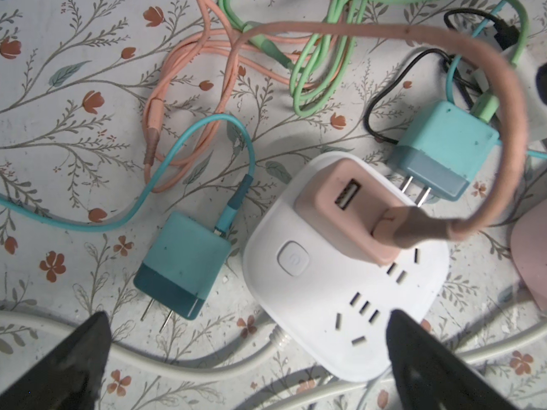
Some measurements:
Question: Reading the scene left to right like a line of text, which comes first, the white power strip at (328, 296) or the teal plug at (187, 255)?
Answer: the teal plug

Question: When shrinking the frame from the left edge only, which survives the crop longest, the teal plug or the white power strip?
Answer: the white power strip

